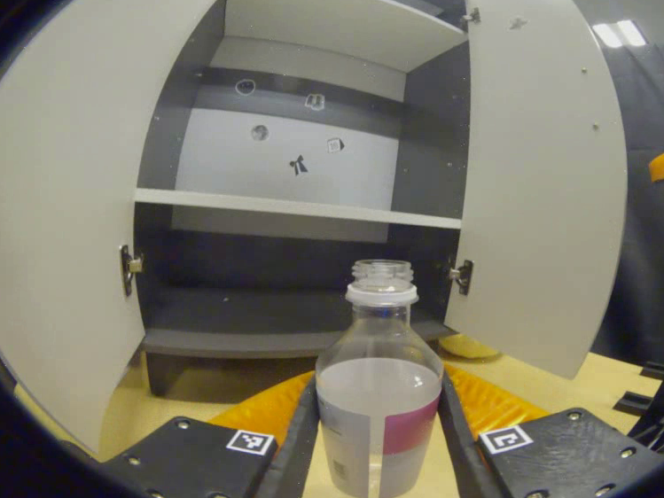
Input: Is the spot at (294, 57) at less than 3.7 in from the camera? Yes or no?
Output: no
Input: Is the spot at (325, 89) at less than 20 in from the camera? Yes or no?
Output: yes
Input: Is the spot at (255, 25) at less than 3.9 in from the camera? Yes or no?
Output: no
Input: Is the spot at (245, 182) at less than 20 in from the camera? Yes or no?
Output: yes
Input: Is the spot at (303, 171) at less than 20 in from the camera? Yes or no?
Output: yes
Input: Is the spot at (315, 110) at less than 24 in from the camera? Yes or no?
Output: yes
